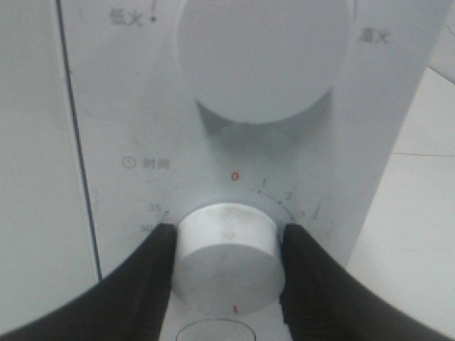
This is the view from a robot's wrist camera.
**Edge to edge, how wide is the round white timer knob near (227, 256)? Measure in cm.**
3.3 cm

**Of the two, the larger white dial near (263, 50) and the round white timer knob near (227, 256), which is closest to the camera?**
the larger white dial

